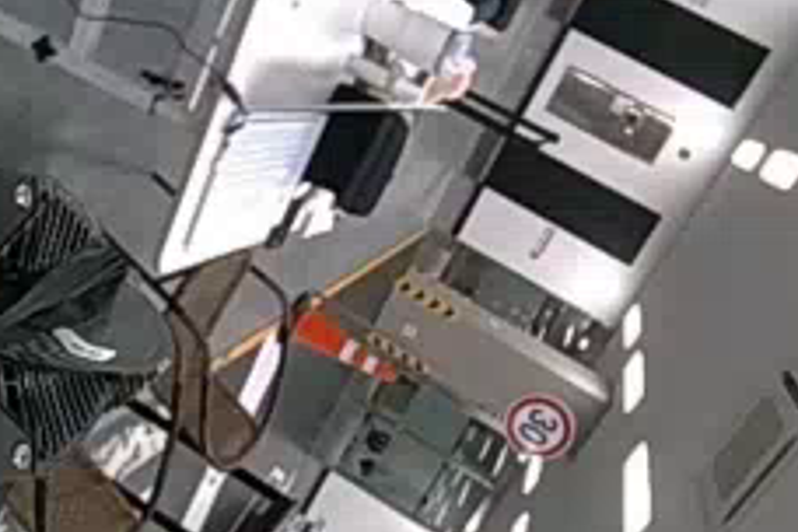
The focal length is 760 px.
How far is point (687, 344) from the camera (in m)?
6.342
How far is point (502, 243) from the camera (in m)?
9.518
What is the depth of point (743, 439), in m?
4.222
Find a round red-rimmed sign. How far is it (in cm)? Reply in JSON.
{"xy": [540, 418], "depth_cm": 492.5}
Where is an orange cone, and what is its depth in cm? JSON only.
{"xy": [320, 337], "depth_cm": 501.2}
